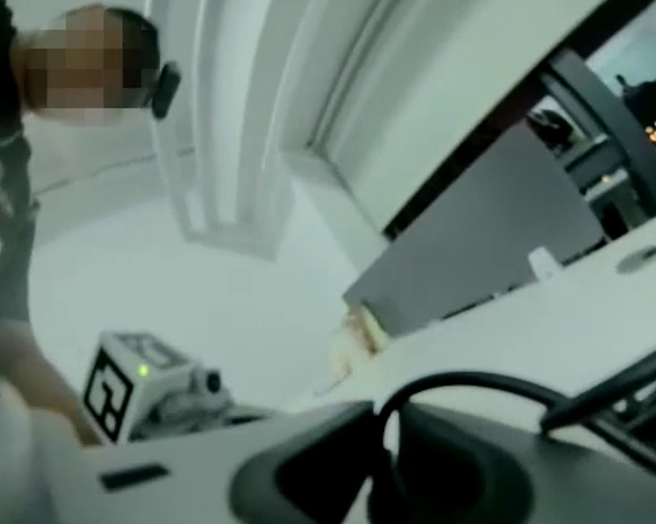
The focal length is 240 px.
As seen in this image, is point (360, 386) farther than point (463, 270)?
Yes

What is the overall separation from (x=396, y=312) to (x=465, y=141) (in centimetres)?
61.0

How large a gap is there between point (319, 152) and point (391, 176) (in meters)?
0.487

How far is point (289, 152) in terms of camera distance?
1.165 m

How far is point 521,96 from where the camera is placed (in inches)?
18.63

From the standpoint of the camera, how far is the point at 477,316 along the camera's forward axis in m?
0.417

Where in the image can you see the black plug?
(383, 496)

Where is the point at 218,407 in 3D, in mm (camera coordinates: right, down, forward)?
(-95, 115, 173)

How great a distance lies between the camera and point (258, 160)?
139.0 cm

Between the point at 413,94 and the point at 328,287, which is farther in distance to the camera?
the point at 328,287

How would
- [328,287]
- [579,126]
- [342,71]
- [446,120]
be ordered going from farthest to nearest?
[328,287] → [342,71] → [446,120] → [579,126]

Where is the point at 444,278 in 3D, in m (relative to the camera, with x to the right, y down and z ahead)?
(0.272, 0.035, 0.505)

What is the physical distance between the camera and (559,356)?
0.457ft

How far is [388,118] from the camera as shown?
81.6 centimetres

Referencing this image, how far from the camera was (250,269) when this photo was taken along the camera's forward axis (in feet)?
5.497

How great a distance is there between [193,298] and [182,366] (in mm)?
1497

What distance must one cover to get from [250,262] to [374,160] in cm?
113.3

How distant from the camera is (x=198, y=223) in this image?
1812 millimetres
